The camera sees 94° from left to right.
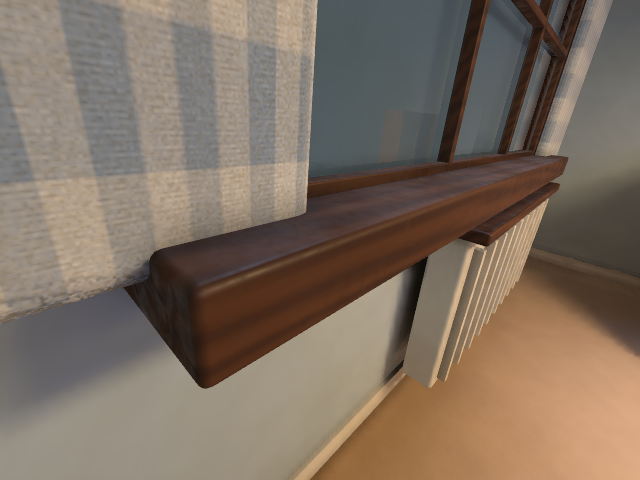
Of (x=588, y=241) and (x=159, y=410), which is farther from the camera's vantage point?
(x=588, y=241)

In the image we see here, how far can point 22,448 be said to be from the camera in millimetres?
355

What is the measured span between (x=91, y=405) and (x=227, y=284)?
0.347m

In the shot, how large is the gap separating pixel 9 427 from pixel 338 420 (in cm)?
89.6

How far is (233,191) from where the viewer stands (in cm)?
29.1

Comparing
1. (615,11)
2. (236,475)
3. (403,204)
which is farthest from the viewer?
(615,11)

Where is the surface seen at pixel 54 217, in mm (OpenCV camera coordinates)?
(-177, -15, 200)

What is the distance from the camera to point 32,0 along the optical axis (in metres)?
0.164

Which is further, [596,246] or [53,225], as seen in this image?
[596,246]

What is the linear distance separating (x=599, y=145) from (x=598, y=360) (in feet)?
5.584

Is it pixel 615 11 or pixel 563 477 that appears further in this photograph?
pixel 615 11

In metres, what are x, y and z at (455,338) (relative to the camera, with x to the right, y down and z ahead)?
(0.456, 0.331, 1.008)

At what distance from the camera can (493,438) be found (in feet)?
3.703

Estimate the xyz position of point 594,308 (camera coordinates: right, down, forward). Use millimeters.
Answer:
(1858, 464, 2029)

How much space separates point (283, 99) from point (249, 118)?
0.045m

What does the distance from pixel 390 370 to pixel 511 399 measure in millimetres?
552

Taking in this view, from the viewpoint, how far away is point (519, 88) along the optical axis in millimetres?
1102

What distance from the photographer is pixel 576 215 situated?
8.210 feet

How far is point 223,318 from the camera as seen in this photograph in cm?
22.9

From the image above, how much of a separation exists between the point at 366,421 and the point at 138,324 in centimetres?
104.0

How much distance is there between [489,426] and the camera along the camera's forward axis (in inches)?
46.17

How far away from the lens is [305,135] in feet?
1.108

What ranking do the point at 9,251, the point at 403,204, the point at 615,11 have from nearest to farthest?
the point at 9,251, the point at 403,204, the point at 615,11
